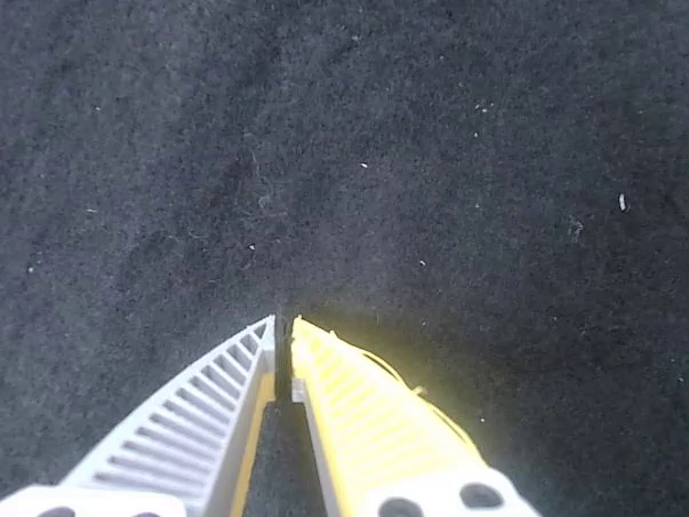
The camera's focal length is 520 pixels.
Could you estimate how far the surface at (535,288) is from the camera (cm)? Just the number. 13.4
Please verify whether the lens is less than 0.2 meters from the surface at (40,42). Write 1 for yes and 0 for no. 1
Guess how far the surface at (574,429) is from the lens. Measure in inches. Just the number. 5.2
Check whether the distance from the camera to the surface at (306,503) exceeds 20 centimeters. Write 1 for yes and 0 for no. 0
